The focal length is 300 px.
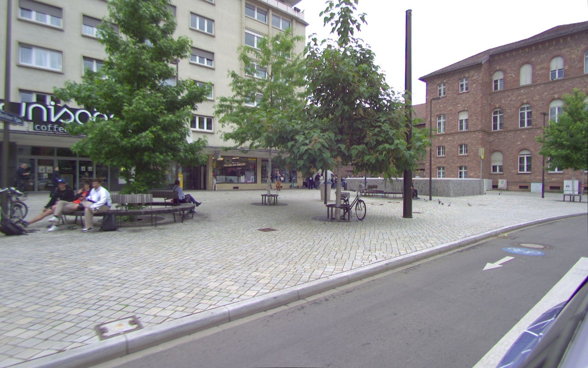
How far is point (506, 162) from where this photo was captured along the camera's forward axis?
36.9 meters

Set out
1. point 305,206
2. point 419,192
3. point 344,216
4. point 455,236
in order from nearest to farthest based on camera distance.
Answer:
point 455,236 → point 344,216 → point 305,206 → point 419,192

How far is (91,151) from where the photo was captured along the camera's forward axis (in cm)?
905

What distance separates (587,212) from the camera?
1444 centimetres

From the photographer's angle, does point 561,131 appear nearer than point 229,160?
Yes

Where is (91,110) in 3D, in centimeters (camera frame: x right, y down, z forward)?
(-599, -203, 916)

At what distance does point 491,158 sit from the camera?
38101 mm

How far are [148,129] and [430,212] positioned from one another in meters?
12.2

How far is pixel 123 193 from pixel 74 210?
1442 mm

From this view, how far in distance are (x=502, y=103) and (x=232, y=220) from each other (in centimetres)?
4015

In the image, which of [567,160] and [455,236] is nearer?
[455,236]

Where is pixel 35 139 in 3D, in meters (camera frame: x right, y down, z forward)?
(-15.71, -2.43, 18.80)

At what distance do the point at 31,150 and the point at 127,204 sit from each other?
65.0 feet

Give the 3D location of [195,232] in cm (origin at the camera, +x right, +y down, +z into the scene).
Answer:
(-255, 136, 822)

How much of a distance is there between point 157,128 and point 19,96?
16.7 meters

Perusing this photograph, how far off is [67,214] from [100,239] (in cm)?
222

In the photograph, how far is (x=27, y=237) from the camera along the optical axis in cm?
711

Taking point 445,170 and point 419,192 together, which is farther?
point 445,170

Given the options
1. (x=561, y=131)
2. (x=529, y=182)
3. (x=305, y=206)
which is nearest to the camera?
(x=305, y=206)

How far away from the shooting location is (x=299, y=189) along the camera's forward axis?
1164 inches

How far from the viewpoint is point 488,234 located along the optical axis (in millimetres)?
8250

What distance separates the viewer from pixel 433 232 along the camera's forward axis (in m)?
8.02

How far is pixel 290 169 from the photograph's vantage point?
10.7 metres
